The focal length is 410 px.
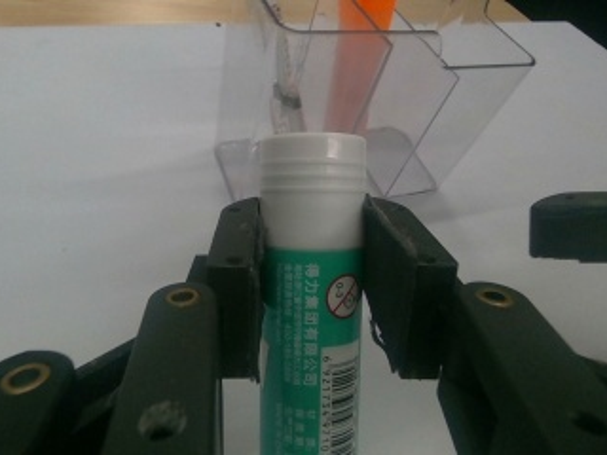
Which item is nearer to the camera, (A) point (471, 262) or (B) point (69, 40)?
(A) point (471, 262)

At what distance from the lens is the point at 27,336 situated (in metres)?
0.15

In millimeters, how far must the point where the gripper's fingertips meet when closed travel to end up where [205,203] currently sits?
109

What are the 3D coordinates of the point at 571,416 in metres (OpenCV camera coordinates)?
(0.030, 0.021, 0.048)

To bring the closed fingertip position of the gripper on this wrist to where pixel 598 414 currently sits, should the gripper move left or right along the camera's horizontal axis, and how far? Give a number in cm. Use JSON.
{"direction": "right", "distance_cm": 3.2}

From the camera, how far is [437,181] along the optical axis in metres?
0.24

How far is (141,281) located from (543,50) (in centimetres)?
44.3

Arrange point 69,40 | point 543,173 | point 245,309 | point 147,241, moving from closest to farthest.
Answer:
1. point 245,309
2. point 147,241
3. point 69,40
4. point 543,173

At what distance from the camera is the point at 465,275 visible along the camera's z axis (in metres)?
0.22

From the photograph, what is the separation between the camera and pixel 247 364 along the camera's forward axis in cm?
7.7

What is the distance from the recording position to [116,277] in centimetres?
17.1

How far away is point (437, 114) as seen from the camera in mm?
190

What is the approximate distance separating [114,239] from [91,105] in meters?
0.10

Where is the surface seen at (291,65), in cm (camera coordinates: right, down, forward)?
(-0.4, -5.5, 13.8)

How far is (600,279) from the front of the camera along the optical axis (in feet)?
0.80

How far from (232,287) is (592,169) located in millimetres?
329

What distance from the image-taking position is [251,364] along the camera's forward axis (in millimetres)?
78

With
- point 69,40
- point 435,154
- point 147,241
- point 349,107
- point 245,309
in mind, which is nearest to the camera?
point 245,309

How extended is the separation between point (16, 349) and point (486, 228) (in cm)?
24.0

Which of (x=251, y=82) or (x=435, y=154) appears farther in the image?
(x=435, y=154)

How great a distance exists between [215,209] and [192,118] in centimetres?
7.1

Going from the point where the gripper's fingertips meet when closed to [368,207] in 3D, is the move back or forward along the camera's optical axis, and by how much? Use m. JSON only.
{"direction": "back", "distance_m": 0.022}

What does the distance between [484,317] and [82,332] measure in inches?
5.80

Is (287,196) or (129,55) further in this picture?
(129,55)

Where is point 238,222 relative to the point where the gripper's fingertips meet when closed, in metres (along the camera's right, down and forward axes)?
(-0.014, -0.003, -0.025)

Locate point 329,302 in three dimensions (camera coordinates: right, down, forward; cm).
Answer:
(0.5, 1.5, 8.4)

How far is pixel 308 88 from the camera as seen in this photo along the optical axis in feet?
0.49
